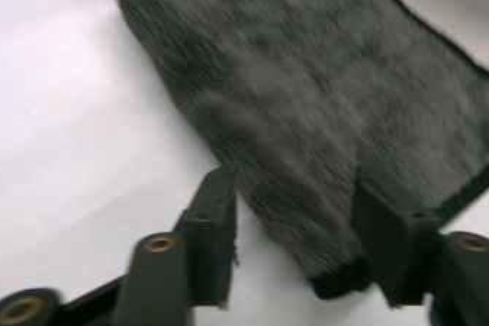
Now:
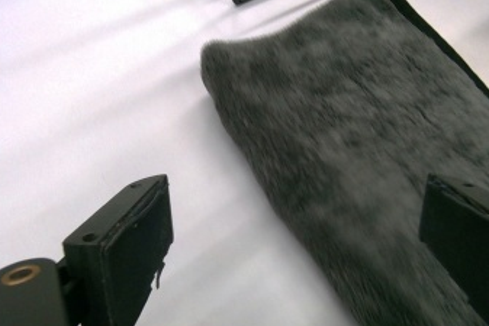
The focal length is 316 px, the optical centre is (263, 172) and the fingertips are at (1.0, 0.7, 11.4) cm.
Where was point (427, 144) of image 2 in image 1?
[335, 47]
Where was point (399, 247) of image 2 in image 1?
[292, 130]
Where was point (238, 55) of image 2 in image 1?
out of view
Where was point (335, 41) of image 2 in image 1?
out of view
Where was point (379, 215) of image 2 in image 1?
[275, 102]
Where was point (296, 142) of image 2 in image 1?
[194, 33]
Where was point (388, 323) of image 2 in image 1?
[267, 192]
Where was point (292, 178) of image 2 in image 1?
[186, 65]
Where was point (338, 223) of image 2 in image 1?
[232, 108]
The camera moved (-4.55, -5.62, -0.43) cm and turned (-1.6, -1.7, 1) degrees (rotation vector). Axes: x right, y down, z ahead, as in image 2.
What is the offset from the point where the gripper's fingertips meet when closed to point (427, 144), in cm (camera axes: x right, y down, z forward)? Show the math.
Match in image 1: (335, 47)
Lens distortion: small
With the camera's turn undone = (335, 47) rotated by (1.6, 1.7, -1) degrees = (344, 34)
Shift in y = 34 - 144 = -110 px
Pixels from centre = 34 - 172 = -138 px
Depth = (focal length * move down - pixels from centre * move ahead) / shift = (316 * (-5.62) - (-138) * (-0.43)) / (-110) = (-1775.92 - 59.34) / (-110) = -1835.26 / (-110) = 16.7 cm
Right of the camera = (x - centre x) * depth / focal length = (427 - 263) * 16.7 / 316 = 8.7 cm
Down from the camera = (y - centre y) * depth / focal length = (144 - 172) * 16.7 / 316 = -1.5 cm
From the fingertips = (right, down, depth) - fingertips = (8.7, -1.5, 16.7) - (1.0, 0.7, 11.4) = (7.7, -2.2, 5.3) cm
Between the fingers? no
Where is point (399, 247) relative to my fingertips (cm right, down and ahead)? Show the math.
Match in image 1: (292, 130)
Lens distortion: small
With the camera's turn undone = (292, 130) rotated by (1.6, 1.7, -1) degrees = (301, 120)
Shift in y = 120 - 247 = -127 px
Pixels from centre = 120 - 172 = -52 px
Depth = (focal length * move down - pixels from centre * move ahead) / shift = (316 * (-5.62) - (-52) * (-0.43)) / (-127) = (-1775.92 - 22.36) / (-127) = -1798.28 / (-127) = 14.2 cm
Right of the camera = (x - centre x) * depth / focal length = (399 - 263) * 14.2 / 316 = 6.1 cm
Down from the camera = (y - centre y) * depth / focal length = (247 - 172) * 14.2 / 316 = 3.4 cm
From the fingertips = (right, down, depth) - fingertips = (6.1, 3.4, 14.2) - (1.0, 0.7, 11.4) = (5.1, 2.7, 2.8) cm
Between the fingers? no
